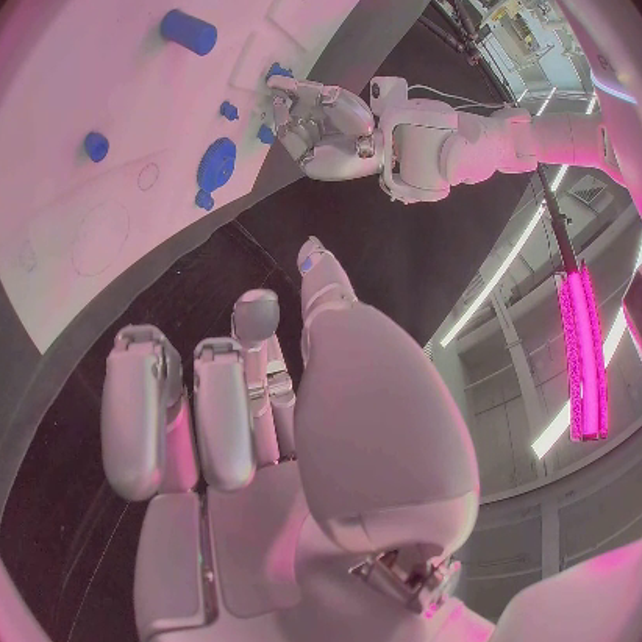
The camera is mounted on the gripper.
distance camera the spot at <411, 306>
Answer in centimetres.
It's about 122.2 centimetres away.

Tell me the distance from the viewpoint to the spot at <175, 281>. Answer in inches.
About 24.7 inches from the camera.

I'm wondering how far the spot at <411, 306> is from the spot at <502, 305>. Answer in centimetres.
Straight line: 175.8 centimetres.

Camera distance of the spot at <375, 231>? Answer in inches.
41.6 inches.

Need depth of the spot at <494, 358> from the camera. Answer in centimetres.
I'd estimate 213.9 centimetres.

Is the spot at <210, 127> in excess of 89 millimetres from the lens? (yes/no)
Yes

